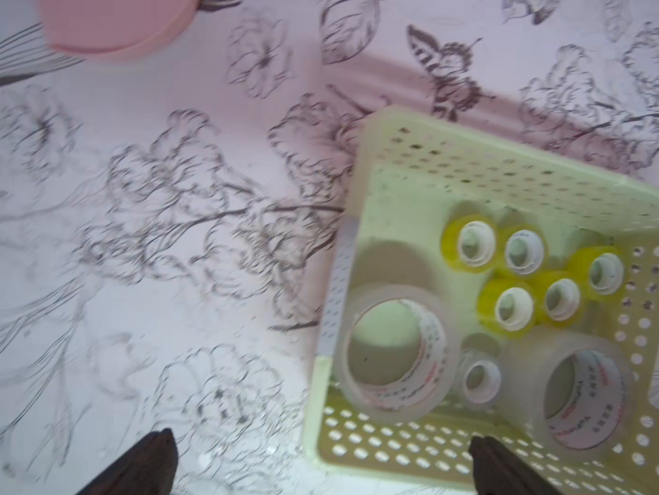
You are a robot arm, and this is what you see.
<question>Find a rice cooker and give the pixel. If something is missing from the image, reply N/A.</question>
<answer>N/A</answer>
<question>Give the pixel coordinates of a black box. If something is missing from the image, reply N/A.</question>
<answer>N/A</answer>
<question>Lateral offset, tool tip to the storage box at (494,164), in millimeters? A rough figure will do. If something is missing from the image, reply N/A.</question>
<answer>right 118 mm</answer>
